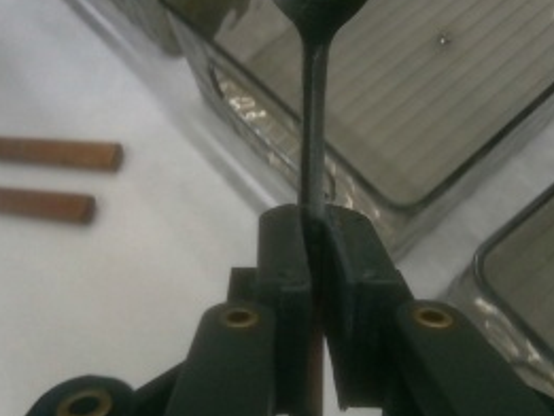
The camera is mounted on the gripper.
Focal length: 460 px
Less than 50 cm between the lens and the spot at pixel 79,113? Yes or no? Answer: Yes.
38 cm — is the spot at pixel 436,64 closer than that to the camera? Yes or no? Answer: Yes.
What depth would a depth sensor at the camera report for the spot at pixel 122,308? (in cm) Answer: 22.8 cm.
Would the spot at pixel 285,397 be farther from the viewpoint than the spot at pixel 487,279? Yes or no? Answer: No.
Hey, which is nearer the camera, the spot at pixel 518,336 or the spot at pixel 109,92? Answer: The spot at pixel 518,336.
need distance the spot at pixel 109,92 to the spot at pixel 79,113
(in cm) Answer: 2.2 cm.
